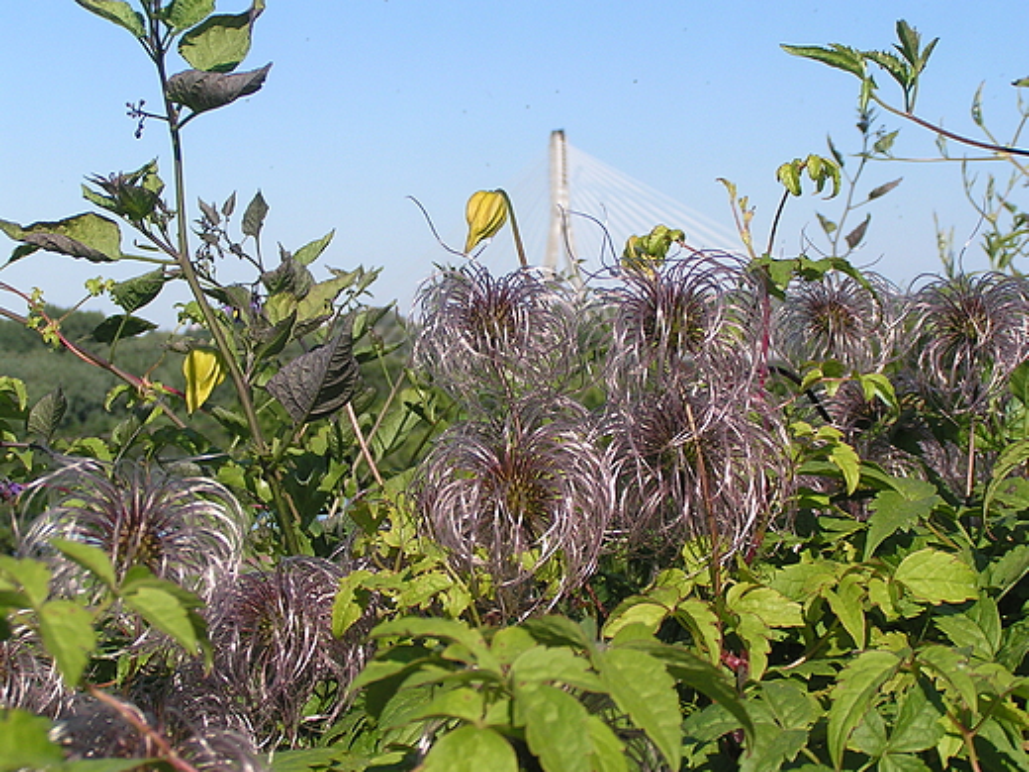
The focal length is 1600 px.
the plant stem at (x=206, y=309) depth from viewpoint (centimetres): 82.9
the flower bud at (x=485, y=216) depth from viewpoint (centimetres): 89.9
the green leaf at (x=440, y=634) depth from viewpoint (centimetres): 60.9
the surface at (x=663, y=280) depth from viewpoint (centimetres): 80.5
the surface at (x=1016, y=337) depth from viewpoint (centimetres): 92.2
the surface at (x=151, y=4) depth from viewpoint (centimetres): 82.5
